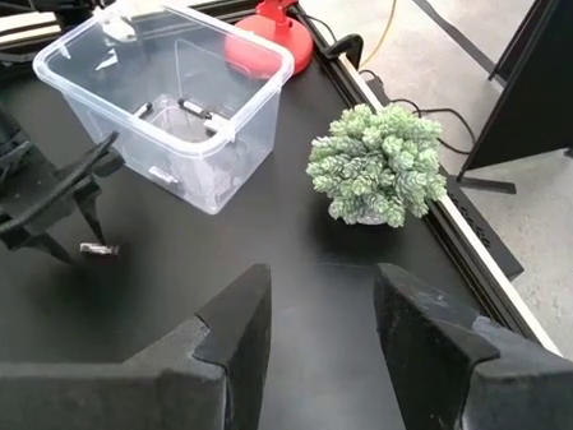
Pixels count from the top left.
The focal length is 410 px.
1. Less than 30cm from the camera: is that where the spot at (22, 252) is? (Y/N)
N.
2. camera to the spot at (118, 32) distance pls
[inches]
20.4in.
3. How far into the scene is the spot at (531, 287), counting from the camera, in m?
1.409m.
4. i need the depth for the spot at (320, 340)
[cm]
45.1cm.
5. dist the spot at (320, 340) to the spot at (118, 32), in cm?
45.3cm.
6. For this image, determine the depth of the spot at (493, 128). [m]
1.447m.
